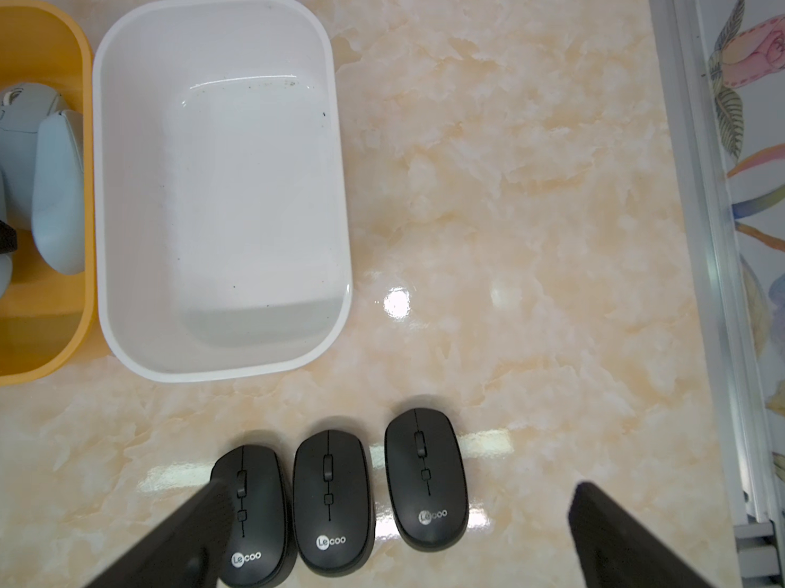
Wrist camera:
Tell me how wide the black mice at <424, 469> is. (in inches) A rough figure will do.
2 inches, roughly.
